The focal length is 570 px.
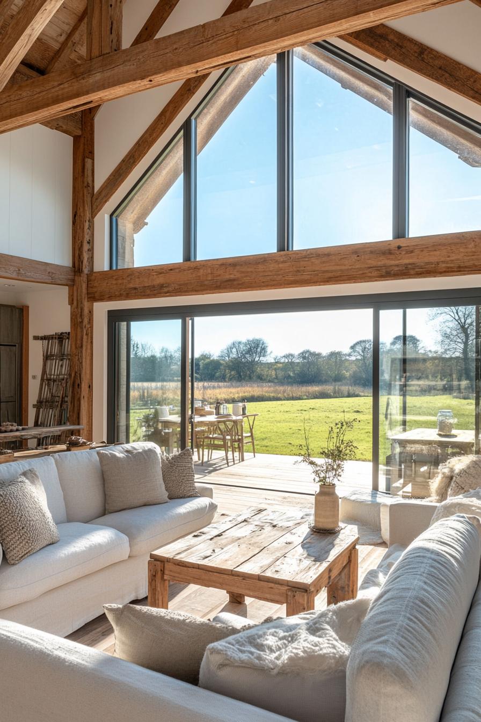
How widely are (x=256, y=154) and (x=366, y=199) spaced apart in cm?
148

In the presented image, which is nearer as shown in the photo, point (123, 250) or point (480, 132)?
point (480, 132)

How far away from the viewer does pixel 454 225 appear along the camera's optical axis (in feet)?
17.6

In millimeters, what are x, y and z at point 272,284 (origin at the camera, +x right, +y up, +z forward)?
(350, 819, 6133)

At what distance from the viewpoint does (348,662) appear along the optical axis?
106 centimetres

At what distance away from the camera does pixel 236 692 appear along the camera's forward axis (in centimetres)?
118

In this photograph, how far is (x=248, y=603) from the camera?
345 centimetres

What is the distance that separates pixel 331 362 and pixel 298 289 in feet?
21.0

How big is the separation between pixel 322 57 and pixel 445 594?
20.3 ft

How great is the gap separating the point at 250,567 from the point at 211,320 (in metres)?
10.2

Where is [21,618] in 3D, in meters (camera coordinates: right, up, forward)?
(-1.03, -1.20, 2.66)

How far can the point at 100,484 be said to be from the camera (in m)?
3.80

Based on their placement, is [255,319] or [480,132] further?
[255,319]

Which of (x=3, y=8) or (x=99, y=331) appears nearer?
(x=3, y=8)

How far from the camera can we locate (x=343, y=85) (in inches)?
238

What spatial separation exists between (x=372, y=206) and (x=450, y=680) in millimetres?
5204

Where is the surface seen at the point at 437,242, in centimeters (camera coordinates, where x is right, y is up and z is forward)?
(184, 111, 532)

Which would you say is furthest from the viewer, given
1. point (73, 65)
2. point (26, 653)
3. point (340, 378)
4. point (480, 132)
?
point (340, 378)

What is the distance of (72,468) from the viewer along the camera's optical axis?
3.66 metres

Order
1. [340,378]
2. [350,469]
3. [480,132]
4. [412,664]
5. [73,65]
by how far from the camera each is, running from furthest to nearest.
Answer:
[340,378] → [350,469] → [480,132] → [73,65] → [412,664]

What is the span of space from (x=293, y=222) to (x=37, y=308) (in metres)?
4.05

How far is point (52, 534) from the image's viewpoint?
118 inches

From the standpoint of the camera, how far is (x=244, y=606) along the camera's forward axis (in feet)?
11.1
